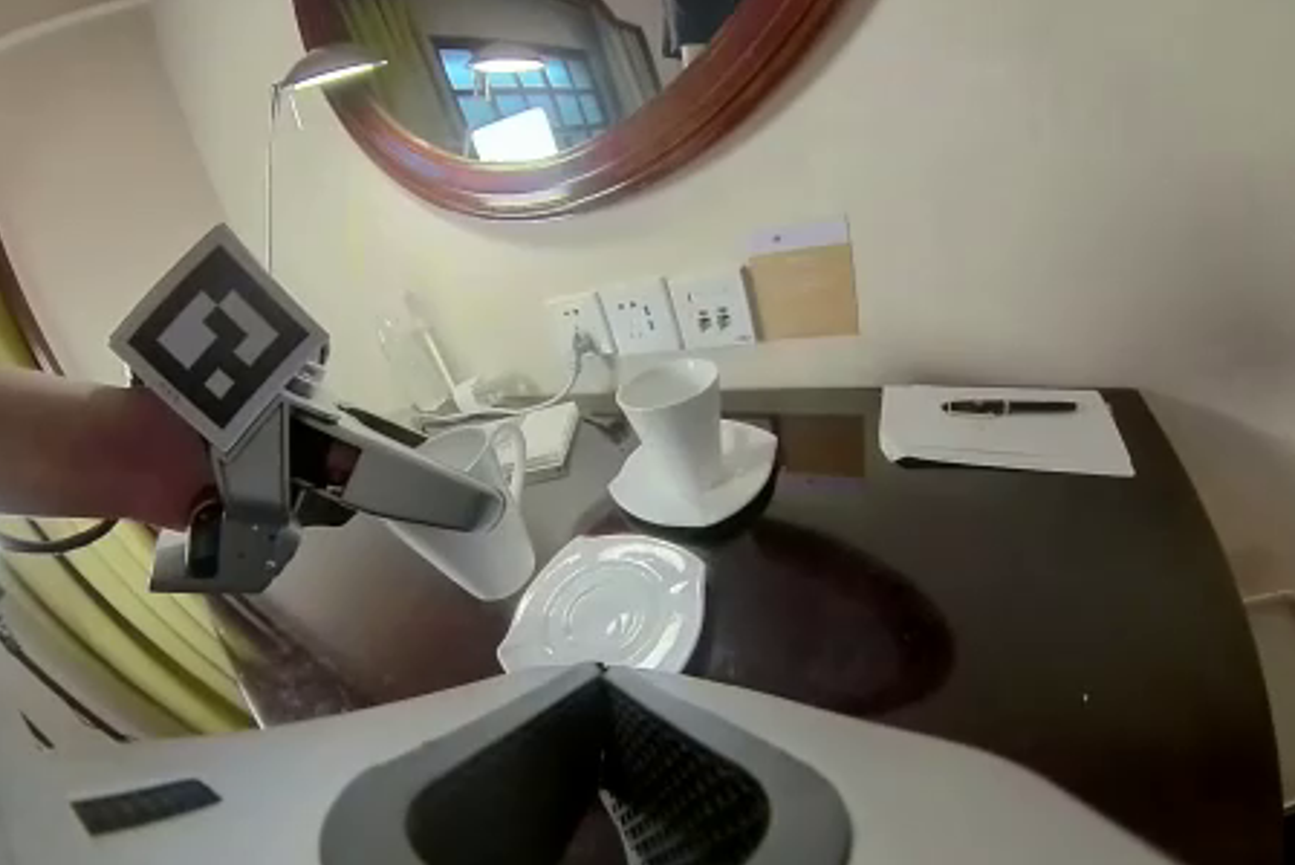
The white ceramic cup seen at [695, 464] measures 7 cm across.
Tip to tip, the white ceramic cup seen at [695, 464] measures about 11 cm.
Looking through the camera, the white ceramic cup seen at [695, 464] is about 34 cm away.
The range from the camera to the white saucer seen at [625, 597] is 30 cm.
The white saucer seen at [625, 597] and the lamp seen at [342, 62] sit about 56 cm from each other.
